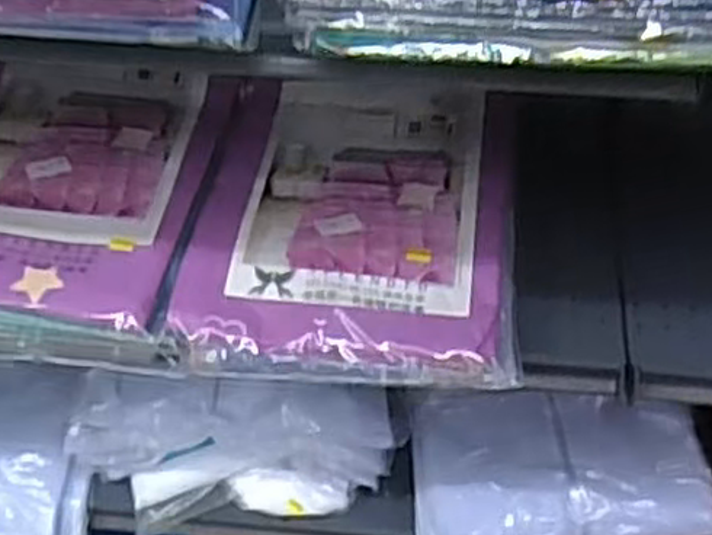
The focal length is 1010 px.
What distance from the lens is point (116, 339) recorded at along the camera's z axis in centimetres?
85.6

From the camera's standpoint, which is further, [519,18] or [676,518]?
[676,518]

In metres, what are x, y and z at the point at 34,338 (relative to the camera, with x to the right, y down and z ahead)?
(-0.272, 0.060, 0.852)

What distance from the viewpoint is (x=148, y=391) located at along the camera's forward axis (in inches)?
43.11

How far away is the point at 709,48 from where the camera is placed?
59.1 centimetres

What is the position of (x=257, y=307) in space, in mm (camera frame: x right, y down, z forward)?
(-82, 33, 845)

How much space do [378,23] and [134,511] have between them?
0.74 m

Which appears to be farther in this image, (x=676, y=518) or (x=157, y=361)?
(x=676, y=518)

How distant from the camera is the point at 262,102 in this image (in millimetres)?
1024

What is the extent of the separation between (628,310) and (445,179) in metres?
0.20

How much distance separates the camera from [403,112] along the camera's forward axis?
39.78 inches

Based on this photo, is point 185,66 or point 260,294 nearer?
point 260,294

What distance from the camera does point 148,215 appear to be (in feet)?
2.94

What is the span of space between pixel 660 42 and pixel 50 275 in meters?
0.52

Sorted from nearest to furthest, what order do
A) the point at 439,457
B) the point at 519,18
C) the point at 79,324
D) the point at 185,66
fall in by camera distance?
the point at 519,18
the point at 79,324
the point at 185,66
the point at 439,457

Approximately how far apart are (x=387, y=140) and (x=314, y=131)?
7.3 centimetres

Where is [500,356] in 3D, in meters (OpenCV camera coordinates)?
(0.119, 0.073, 0.829)

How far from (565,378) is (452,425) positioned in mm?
295

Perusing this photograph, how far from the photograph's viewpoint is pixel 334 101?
3.364 ft

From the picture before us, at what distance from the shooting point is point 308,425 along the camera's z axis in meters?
1.10

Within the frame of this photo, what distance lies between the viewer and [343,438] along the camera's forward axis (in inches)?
43.13

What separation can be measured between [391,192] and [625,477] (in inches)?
16.54

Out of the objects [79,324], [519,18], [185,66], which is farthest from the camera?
[185,66]
